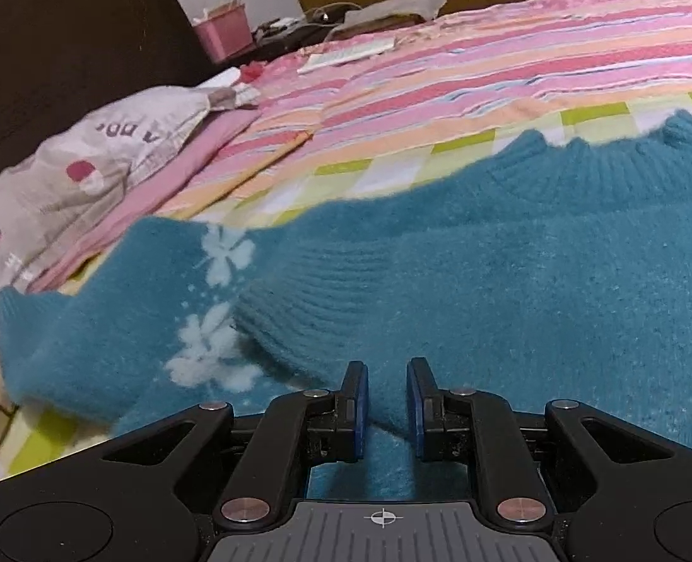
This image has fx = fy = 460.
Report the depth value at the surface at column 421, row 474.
146 mm
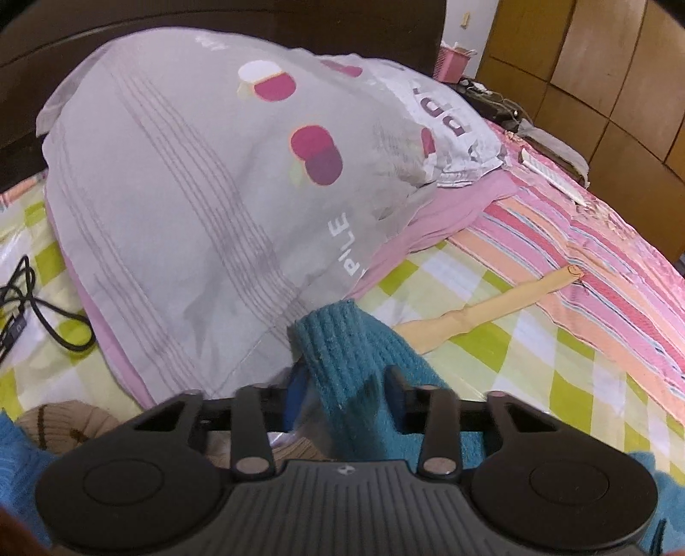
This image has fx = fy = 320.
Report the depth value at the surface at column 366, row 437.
139 mm
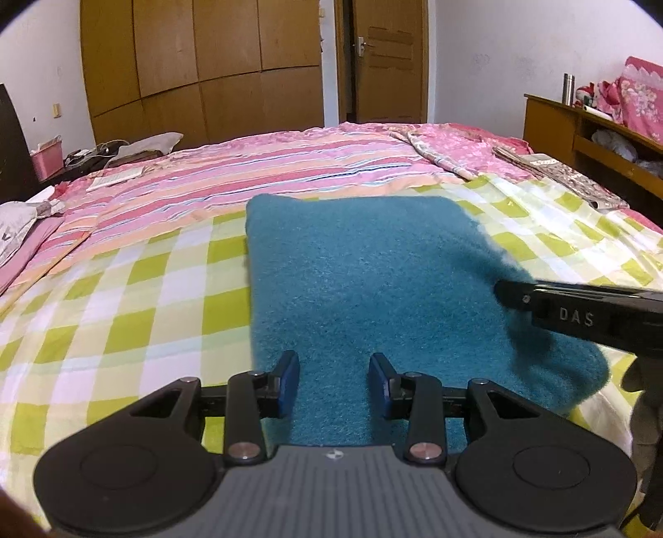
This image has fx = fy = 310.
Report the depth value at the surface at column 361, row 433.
139 mm
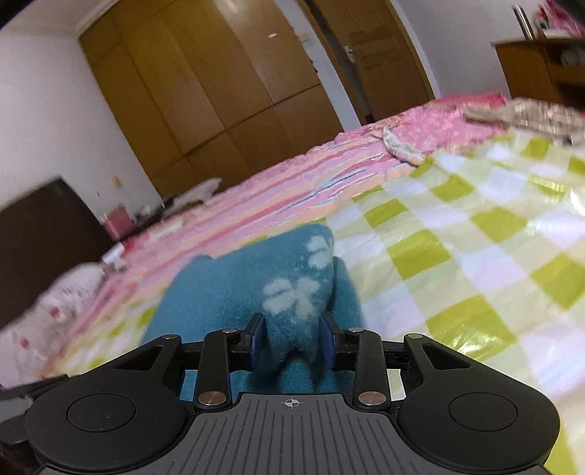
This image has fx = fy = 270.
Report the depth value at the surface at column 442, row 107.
810 mm
